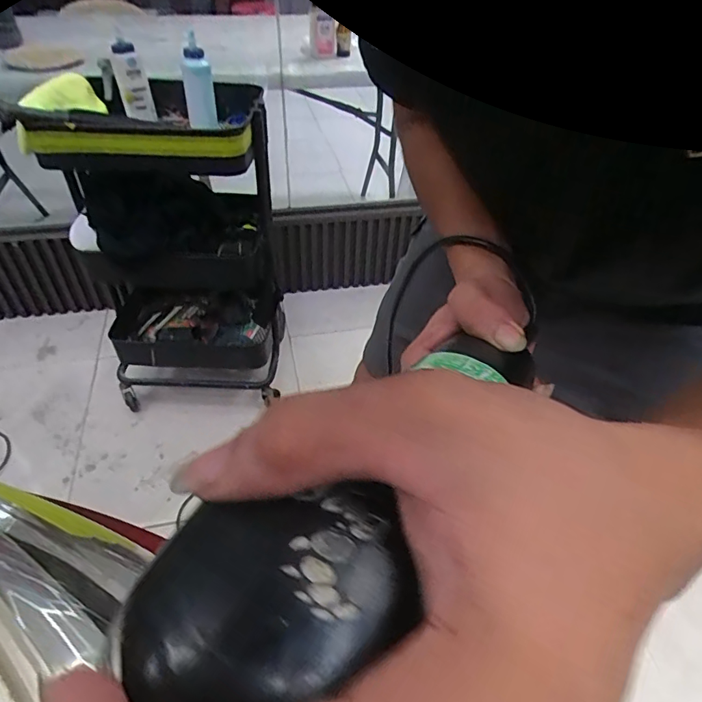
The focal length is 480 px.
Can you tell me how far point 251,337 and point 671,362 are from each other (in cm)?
105.8

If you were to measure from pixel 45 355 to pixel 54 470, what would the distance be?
420 mm

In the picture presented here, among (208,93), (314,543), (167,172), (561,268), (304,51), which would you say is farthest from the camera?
(304,51)

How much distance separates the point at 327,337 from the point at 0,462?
1.02m

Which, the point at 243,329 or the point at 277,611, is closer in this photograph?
the point at 277,611

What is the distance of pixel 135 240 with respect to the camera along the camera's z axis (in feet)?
3.56

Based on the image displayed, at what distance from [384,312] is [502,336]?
525mm

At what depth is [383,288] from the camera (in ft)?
6.05

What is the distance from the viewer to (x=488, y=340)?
0.28 metres

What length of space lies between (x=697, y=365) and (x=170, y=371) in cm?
122.4

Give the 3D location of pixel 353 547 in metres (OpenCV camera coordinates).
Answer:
(0.001, 0.045, 0.110)

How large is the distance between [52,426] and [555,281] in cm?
138.6

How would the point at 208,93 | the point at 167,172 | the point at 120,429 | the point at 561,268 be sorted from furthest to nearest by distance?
the point at 120,429, the point at 167,172, the point at 208,93, the point at 561,268

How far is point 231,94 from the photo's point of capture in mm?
1052

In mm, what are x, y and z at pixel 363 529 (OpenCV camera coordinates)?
(3, 42, 114)

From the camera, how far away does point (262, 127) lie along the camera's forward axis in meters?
0.97

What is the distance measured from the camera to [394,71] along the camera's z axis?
42.9 cm

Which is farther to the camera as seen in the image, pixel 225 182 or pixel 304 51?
pixel 304 51

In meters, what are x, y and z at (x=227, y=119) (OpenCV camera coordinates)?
(-0.272, -0.511, 1.066)

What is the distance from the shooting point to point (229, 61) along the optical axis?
1.42 metres

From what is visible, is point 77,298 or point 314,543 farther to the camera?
point 77,298

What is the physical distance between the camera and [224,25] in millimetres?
1467

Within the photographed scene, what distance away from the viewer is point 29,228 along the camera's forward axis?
1795mm
